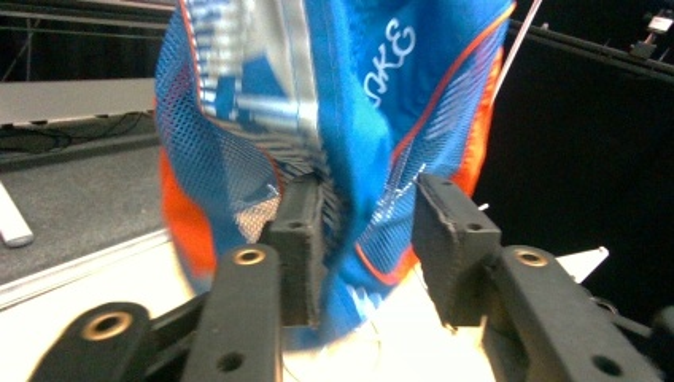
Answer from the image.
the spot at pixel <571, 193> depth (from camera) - 1.140 m
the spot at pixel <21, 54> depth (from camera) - 1.363 m
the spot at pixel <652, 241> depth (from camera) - 1.058 m
